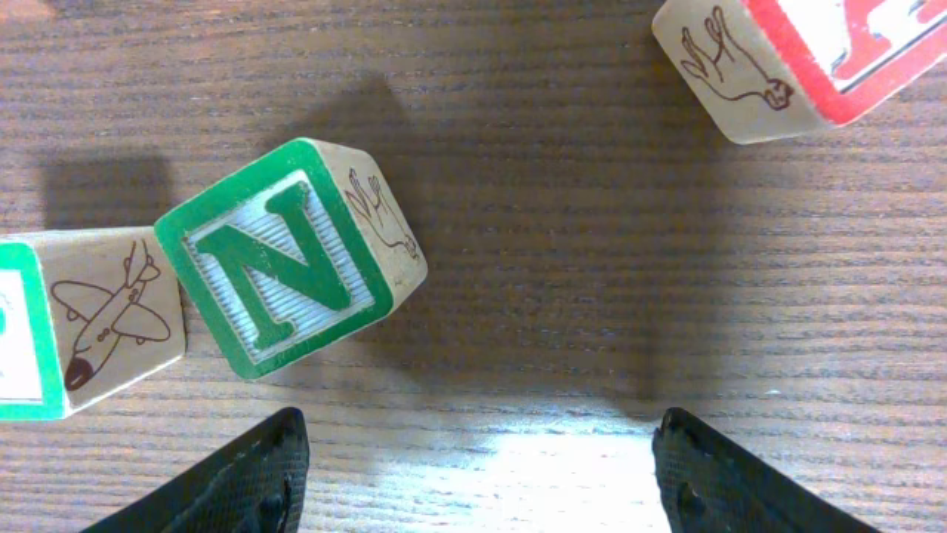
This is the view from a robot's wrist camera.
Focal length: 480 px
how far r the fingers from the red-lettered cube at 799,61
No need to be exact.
0.08 meters.

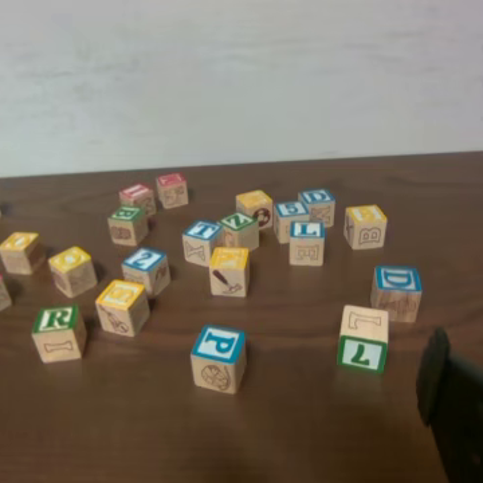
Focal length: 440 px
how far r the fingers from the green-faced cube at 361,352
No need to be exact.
0.23 meters.

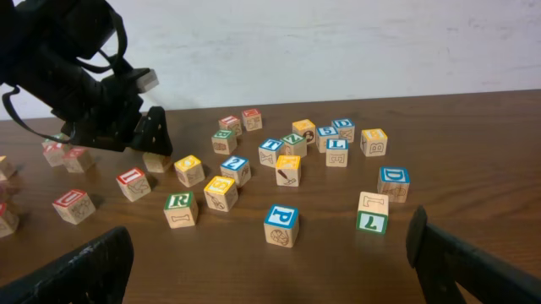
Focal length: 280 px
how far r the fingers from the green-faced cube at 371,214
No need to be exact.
0.22 meters.

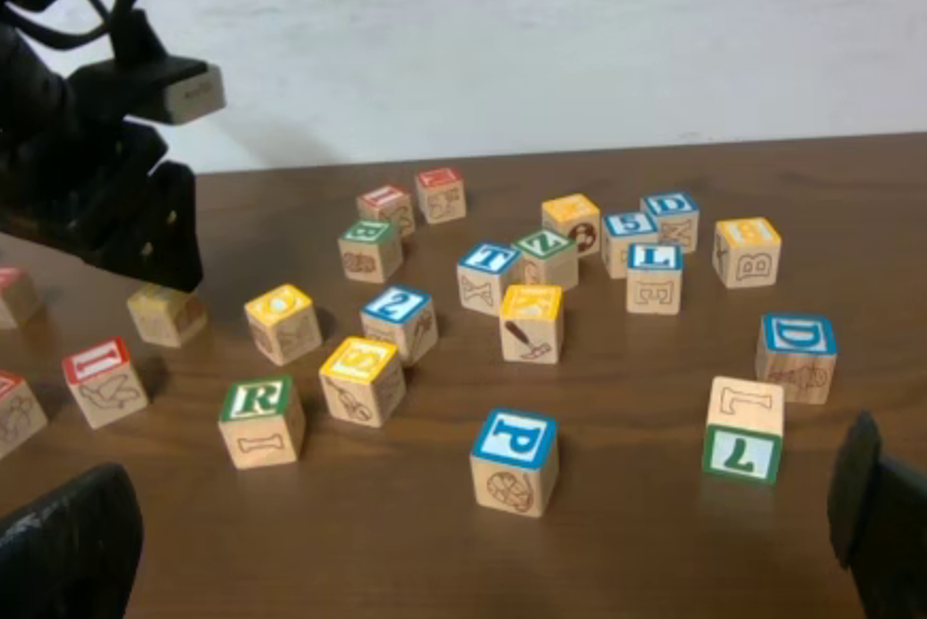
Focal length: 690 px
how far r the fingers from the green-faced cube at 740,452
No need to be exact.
0.23 meters.

